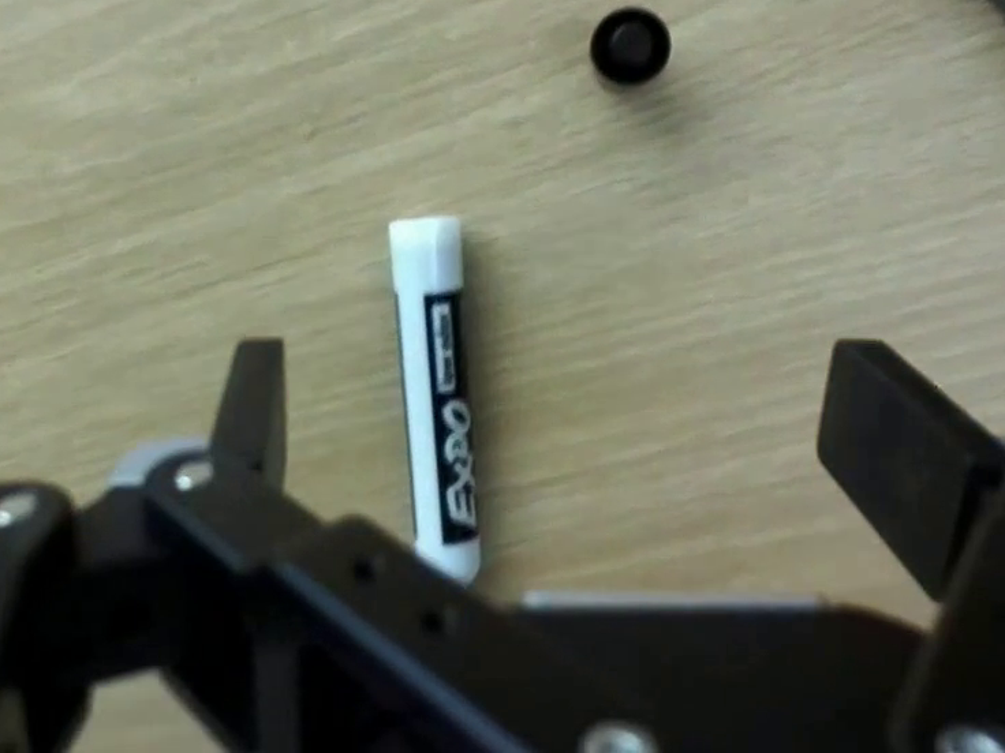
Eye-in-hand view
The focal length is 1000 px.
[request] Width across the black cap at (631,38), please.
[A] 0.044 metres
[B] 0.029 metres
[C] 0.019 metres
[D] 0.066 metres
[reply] C
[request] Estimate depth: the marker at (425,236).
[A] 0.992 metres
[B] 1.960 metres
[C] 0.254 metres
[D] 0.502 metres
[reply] C
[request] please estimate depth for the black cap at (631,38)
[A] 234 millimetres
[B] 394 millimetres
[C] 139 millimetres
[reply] A
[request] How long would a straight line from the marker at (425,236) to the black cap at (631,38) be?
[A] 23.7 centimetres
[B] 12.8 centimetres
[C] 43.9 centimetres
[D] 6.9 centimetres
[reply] D
